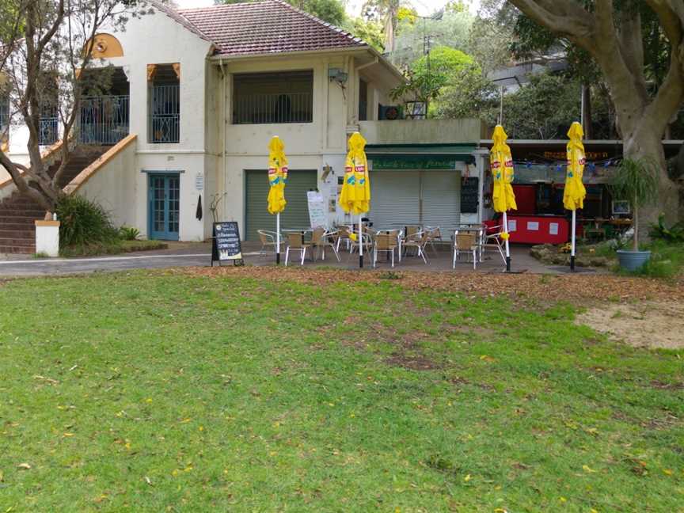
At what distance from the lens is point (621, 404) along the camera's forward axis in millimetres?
4961

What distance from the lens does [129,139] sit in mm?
19469

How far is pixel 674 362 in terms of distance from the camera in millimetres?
6207

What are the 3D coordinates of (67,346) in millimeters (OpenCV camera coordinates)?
(-2687, 880, 6270)

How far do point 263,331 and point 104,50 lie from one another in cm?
1605

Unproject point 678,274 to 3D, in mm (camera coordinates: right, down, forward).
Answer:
(5807, 307, 11031)

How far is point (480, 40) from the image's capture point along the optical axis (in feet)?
120

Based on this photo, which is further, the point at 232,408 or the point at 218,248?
the point at 218,248

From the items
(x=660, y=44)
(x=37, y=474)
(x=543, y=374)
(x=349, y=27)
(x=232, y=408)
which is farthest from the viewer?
(x=349, y=27)

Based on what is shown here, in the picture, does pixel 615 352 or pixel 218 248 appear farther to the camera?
pixel 218 248

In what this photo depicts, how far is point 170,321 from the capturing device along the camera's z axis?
7.53m

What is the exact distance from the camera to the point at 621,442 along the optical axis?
13.9 ft

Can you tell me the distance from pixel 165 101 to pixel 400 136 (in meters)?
7.49

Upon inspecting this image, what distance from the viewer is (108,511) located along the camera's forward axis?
3.24 m

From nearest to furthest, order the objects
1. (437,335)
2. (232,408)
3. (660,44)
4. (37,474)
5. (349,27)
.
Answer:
(37,474), (232,408), (437,335), (660,44), (349,27)

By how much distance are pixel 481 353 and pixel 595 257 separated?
7855mm

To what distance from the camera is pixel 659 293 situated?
9484mm

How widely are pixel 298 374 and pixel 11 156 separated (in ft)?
62.0

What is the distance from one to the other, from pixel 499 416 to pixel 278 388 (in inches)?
68.5

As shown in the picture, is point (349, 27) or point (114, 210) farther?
point (349, 27)

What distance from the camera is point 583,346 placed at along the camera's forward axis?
22.1ft

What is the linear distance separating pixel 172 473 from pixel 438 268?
9711 mm

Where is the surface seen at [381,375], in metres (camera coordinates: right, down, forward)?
(0.35, 1.04, 5.57)
